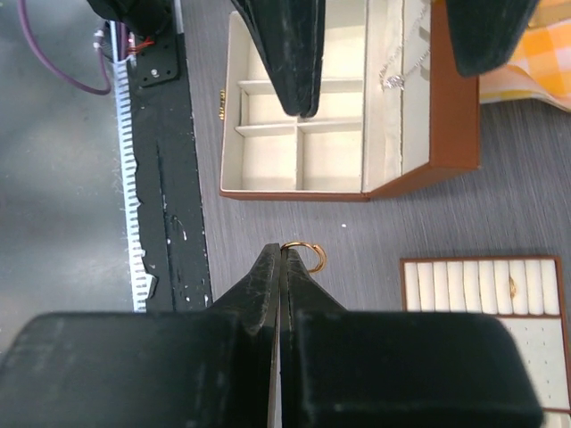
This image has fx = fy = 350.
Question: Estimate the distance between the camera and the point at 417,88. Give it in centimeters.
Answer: I'd estimate 27.9 centimetres.

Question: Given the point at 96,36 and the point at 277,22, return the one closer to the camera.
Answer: The point at 277,22 is nearer.

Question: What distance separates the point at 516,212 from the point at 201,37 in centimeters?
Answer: Roughly 47.3 centimetres.

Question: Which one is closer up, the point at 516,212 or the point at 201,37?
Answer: It's the point at 516,212.

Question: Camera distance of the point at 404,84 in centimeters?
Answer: About 31.2 centimetres.

